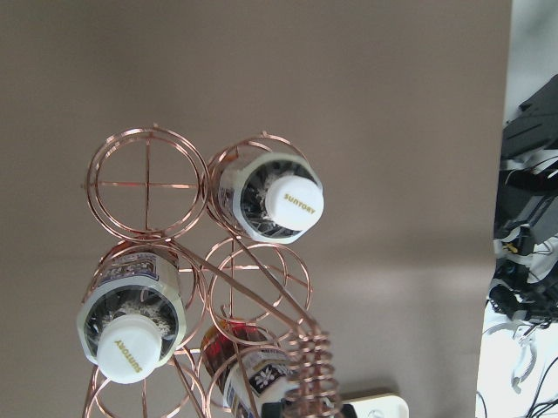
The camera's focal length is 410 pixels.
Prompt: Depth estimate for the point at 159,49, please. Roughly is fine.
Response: That's 20 inches.

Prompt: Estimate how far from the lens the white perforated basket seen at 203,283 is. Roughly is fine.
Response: I can't see the white perforated basket here.

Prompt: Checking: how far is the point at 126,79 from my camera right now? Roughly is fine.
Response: It's roughly 19 inches from the lens.

